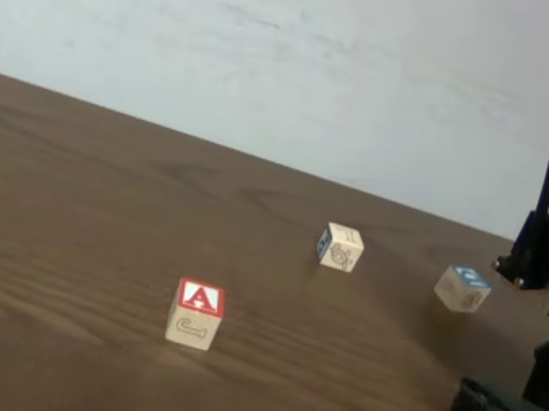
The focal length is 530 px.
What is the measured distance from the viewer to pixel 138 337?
1.057 feet

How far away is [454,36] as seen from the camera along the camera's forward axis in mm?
612

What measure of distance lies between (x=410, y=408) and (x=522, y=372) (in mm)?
141

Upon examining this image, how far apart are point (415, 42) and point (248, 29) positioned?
18.6cm

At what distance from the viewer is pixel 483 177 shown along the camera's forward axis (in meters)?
0.69

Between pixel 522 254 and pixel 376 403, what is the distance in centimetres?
13.3

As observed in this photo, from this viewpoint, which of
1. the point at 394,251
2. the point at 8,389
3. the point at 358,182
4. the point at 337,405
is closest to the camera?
the point at 8,389

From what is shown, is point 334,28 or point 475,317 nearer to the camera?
point 475,317

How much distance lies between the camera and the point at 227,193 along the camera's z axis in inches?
20.71

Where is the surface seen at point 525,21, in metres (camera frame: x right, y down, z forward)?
(0.268, -0.199, 0.610)

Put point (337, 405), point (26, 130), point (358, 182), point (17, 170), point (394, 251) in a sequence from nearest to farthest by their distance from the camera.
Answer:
1. point (337, 405)
2. point (17, 170)
3. point (26, 130)
4. point (394, 251)
5. point (358, 182)

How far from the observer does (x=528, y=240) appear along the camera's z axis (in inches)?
12.27

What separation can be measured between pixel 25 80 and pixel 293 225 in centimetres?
36.5

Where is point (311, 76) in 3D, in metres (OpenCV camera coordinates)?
(0.040, -0.148, 0.621)

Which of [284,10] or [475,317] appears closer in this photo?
[475,317]

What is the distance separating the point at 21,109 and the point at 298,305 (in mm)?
343

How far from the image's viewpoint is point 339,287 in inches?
18.12

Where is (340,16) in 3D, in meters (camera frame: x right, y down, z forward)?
(0.070, -0.207, 0.595)

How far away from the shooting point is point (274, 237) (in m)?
0.49

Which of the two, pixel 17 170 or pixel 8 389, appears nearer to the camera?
pixel 8 389

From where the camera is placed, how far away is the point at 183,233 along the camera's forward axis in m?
0.44

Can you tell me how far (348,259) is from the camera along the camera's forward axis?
1.562 feet

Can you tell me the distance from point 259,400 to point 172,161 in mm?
293
